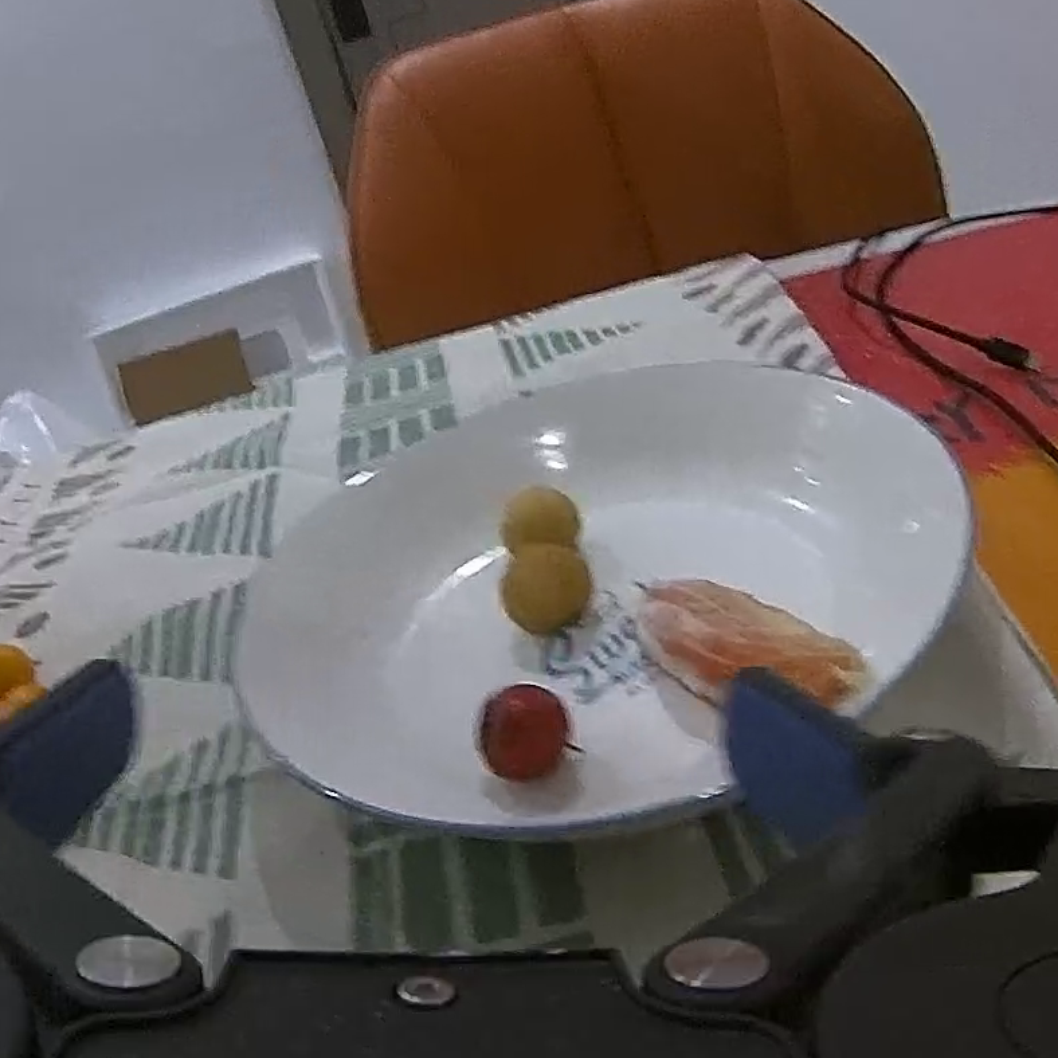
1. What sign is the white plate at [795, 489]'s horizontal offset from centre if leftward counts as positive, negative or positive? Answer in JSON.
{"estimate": "negative"}
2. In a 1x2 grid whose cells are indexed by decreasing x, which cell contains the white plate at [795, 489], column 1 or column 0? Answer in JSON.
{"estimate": "column 0"}
